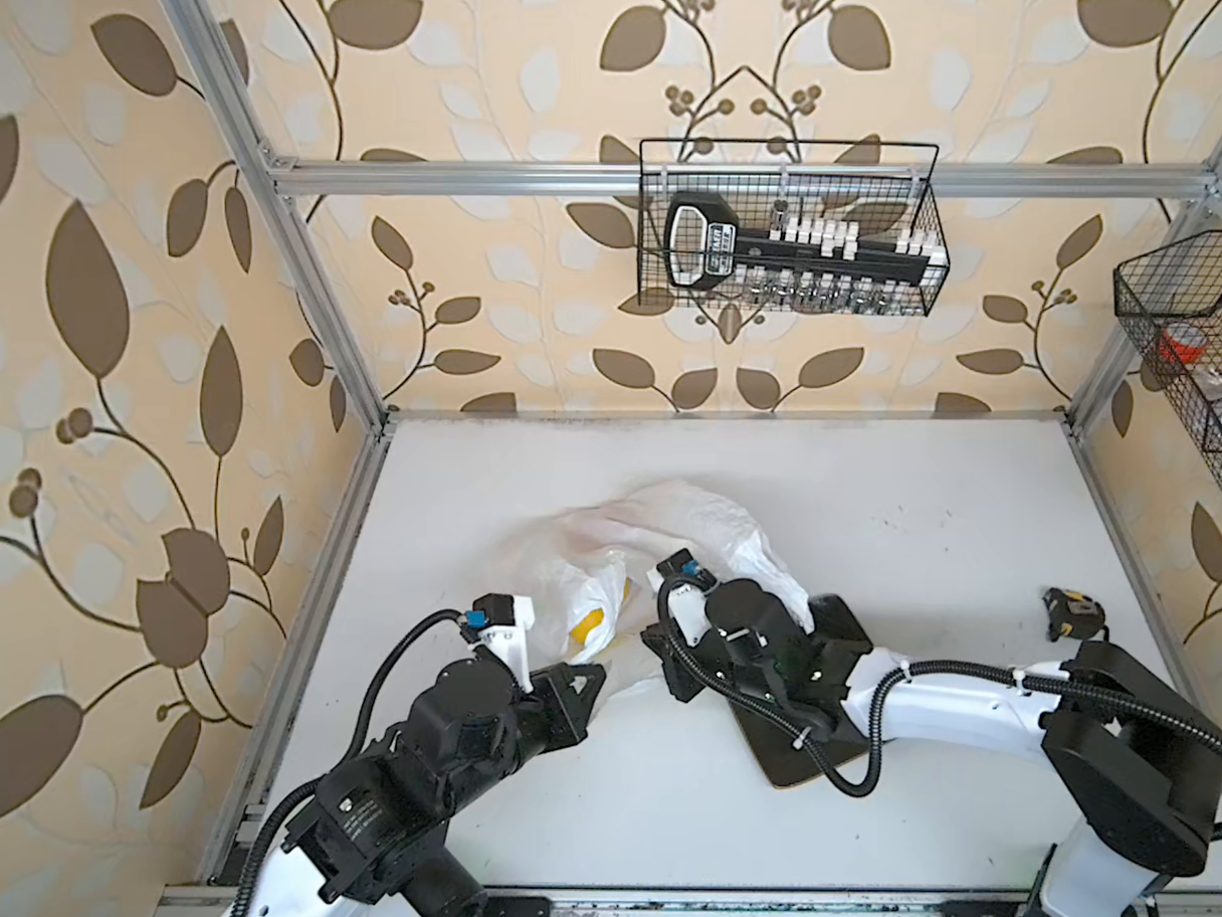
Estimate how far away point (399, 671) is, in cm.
68.0
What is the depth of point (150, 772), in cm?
76.2
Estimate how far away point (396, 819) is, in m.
0.505
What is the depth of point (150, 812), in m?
0.763
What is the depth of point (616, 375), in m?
1.206
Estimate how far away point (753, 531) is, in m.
0.765
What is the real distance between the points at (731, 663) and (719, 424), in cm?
61.6
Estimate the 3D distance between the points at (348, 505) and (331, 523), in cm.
4.0
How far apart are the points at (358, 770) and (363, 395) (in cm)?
82.2
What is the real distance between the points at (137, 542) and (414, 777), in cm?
43.8
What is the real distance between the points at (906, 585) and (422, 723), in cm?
76.8
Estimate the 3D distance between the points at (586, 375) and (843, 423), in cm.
43.0
